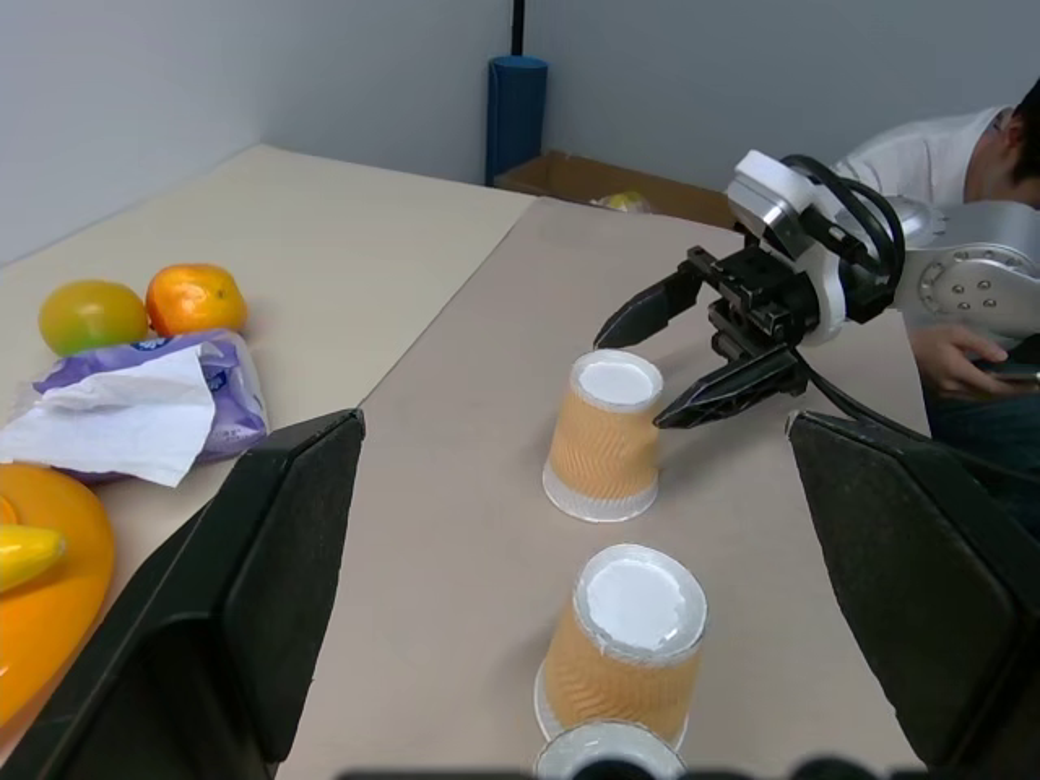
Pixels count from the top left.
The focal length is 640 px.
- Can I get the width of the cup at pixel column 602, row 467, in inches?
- Approximately 2.3 inches.
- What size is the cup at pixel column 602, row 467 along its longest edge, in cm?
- I'd put the cup at pixel column 602, row 467 at 10.1 centimetres.
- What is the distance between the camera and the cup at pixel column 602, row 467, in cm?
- Roughly 36.5 centimetres from the viewpoint.
